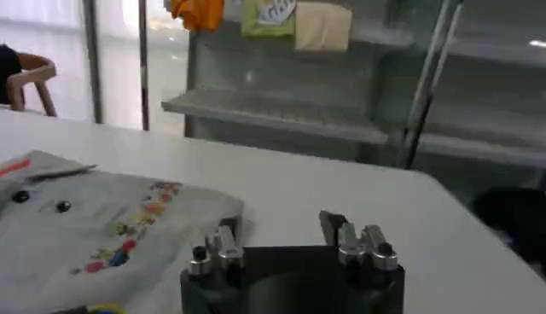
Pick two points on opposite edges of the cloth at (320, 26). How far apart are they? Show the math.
True size ≈ 19.0 cm
Opposite edges: (296, 25), (350, 28)
Size in pixels = sqrt((350 - 296)^2 + (28 - 25)^2) = 54 px
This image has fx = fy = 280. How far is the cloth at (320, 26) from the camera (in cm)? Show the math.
Depth = focal length * true size / size in pixels = 280 * 19.0 / 54 = 98.5 cm
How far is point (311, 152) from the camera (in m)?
1.50
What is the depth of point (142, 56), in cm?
95.8
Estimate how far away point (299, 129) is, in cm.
111.0
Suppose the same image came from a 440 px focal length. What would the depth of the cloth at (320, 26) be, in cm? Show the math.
Depth = focal length * true size / size in pixels = 440 * 19.0 / 54 = 154.8 cm
